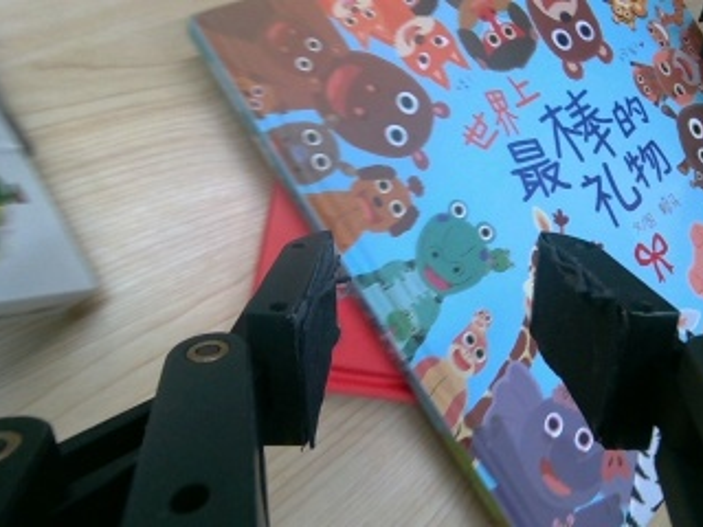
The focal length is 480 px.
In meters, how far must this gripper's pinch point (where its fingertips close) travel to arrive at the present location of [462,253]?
0.075

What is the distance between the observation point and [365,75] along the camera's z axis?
0.608 feet

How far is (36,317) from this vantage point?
0.155m

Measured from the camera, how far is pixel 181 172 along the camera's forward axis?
178 mm

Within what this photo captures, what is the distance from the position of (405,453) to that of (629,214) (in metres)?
0.150

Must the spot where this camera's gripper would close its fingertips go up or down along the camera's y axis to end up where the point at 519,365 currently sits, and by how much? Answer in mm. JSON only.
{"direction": "down", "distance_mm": 33}

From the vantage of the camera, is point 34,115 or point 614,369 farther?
point 34,115

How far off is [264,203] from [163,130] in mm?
44

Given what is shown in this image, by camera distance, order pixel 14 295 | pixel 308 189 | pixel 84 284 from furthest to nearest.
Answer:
pixel 308 189
pixel 84 284
pixel 14 295

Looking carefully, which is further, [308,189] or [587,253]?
[308,189]

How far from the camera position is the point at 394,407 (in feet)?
0.598

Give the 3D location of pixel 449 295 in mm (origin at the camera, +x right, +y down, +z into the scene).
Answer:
(37, 12, 176)

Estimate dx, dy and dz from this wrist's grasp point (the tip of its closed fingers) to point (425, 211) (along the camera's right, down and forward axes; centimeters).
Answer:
(0.9, -2.6, 6.9)

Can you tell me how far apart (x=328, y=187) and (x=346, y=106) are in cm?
3.4

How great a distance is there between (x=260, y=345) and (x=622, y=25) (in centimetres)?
26.8

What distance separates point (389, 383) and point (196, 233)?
0.088m

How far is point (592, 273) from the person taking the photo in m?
0.083

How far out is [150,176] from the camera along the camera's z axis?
0.174 metres

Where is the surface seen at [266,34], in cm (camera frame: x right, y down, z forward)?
(-3.1, -8.4, 17.6)

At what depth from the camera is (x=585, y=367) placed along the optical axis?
0.081 metres

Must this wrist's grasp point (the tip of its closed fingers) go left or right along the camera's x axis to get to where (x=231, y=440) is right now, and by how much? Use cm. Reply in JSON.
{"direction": "left", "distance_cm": 3.3}

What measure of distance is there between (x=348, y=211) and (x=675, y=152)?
0.185 metres

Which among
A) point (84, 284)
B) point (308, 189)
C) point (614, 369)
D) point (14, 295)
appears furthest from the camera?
point (308, 189)

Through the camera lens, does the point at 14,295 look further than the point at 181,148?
No

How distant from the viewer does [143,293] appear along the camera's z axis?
16.5cm

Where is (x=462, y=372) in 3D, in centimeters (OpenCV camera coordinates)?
(4.1, 4.0, 17.2)

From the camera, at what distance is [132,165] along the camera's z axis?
0.173 m
